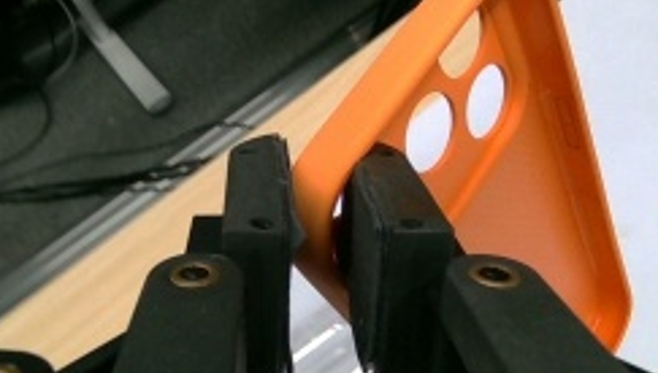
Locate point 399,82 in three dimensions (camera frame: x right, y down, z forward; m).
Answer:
(0.012, -0.018, 0.104)

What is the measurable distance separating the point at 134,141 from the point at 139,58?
30.2 centimetres

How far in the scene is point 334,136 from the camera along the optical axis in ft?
0.340

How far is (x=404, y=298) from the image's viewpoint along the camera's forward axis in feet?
0.269

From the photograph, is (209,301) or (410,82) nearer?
(209,301)

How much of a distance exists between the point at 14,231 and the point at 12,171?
7.27 inches

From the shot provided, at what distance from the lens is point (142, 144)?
1.363 meters

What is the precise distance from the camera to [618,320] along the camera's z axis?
0.205m

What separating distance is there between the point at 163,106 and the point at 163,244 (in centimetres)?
105.8

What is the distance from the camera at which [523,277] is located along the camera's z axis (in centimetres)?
7.5

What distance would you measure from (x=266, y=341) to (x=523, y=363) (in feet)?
0.119

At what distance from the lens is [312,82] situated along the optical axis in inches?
53.85

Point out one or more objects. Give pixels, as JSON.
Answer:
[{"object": "phone case", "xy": [515, 177]}]

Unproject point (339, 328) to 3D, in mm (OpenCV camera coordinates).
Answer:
(5, 79, 326)

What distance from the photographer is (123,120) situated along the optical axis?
4.653 ft

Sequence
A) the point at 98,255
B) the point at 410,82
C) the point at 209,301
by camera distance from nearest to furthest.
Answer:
the point at 209,301 < the point at 410,82 < the point at 98,255

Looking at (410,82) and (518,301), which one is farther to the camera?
(410,82)

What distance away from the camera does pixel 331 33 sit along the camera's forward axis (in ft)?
4.740
